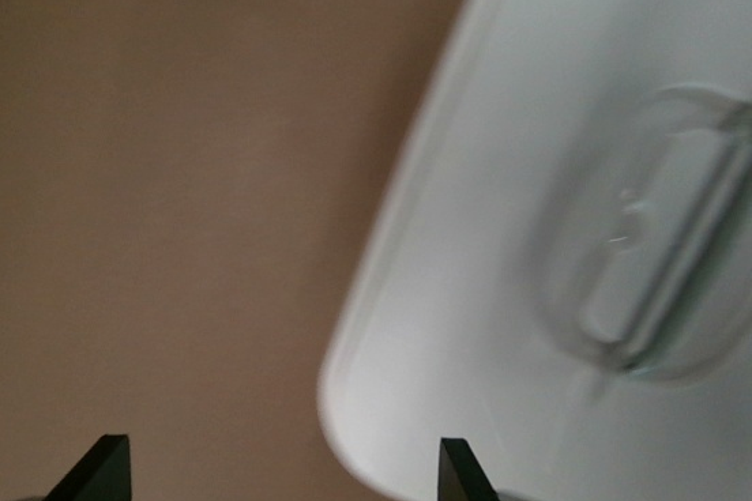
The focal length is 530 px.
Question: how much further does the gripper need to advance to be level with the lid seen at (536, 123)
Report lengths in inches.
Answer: It's 2.3 in.

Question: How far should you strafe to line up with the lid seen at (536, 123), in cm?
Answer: Approximately 9.7 cm to the right.

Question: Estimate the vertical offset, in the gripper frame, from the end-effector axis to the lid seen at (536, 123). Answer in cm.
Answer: Move 10.9 cm up.

